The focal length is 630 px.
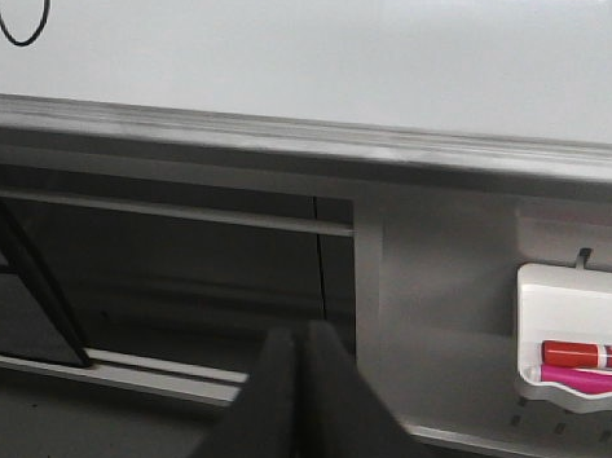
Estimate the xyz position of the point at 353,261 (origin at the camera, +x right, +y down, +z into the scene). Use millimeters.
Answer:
(35, 24, 462)

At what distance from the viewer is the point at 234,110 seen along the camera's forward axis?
338 millimetres

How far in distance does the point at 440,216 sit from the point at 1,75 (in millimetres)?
275

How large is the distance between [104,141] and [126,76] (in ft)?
0.131

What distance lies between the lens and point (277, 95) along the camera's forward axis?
1.081 ft

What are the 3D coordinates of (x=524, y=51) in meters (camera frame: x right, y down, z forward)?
(0.101, -0.083, 0.293)

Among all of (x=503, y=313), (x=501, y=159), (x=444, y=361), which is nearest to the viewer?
(x=501, y=159)

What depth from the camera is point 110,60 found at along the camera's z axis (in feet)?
1.128

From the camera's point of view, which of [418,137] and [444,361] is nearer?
[418,137]

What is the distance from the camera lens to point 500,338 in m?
0.506

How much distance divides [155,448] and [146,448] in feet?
0.051

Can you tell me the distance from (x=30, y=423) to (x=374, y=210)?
0.964 meters

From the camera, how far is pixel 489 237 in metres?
0.412

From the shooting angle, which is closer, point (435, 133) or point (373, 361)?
point (435, 133)

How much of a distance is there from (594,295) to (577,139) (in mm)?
159

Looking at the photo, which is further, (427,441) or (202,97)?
(427,441)

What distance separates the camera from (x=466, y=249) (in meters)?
0.426

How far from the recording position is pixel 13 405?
1.157m

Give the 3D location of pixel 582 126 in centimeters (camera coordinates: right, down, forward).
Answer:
(13.1, -4.9, 30.1)

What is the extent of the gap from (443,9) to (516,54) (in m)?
0.040

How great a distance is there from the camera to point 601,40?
0.929 ft

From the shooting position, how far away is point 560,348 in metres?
0.408

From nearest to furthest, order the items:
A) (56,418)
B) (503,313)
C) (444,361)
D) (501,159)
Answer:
(501,159) → (503,313) → (444,361) → (56,418)
